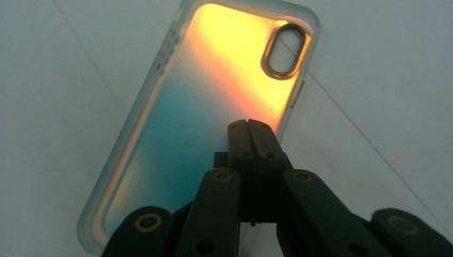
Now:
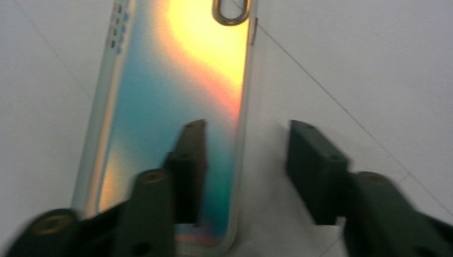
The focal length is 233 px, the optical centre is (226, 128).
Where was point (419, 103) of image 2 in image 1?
out of view
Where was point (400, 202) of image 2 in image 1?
on the gripper
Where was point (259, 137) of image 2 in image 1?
hidden
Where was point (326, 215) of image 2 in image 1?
on the gripper
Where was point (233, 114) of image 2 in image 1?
hidden
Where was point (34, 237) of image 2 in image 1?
on the gripper
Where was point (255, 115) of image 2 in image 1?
hidden
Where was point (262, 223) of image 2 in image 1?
out of view
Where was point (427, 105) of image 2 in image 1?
out of view
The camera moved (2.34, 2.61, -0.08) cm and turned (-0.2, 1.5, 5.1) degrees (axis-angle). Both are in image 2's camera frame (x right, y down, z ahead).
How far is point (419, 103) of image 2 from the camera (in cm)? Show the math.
Match in image 1: out of view, so can't triangulate
Depth by eye ≈ 11.0 cm
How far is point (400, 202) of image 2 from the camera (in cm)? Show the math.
Match in image 1: it moves with the camera, so can't triangulate
Depth by eye ≈ 5.7 cm
